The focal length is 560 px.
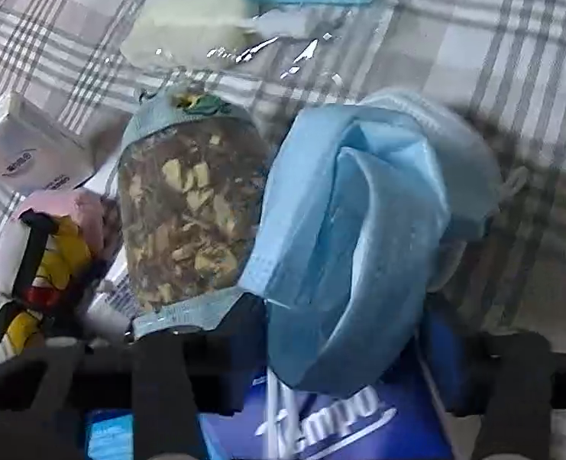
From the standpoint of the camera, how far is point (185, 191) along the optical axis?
19.4 centimetres

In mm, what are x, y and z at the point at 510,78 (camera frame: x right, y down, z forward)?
(99, -65, 229)

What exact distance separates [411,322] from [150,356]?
0.206 ft

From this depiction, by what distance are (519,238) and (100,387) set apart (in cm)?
17.1

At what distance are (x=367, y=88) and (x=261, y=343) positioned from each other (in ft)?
0.57

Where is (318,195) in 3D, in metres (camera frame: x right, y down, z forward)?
(0.008, -0.008, 0.124)

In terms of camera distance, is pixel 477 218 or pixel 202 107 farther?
pixel 202 107

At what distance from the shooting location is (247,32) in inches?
11.57

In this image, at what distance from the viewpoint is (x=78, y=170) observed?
0.33 m

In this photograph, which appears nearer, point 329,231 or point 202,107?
point 329,231

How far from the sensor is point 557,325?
0.19 meters

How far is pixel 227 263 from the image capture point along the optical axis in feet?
0.61

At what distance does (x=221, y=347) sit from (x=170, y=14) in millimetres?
261

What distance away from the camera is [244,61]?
0.999ft

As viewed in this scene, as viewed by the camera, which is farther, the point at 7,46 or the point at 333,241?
the point at 7,46

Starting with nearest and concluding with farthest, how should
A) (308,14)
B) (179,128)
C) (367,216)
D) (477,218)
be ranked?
(367,216) → (477,218) → (179,128) → (308,14)

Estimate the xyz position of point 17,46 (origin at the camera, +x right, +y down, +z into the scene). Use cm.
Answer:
(-21.9, -14.1, 41.1)

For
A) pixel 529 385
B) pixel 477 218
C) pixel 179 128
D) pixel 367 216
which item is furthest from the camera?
pixel 179 128

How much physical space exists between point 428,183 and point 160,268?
0.327ft

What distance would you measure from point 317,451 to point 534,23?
20.4 cm

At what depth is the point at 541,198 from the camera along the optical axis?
208 mm

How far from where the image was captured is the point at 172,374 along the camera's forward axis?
83 mm

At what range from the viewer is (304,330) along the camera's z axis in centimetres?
12.6
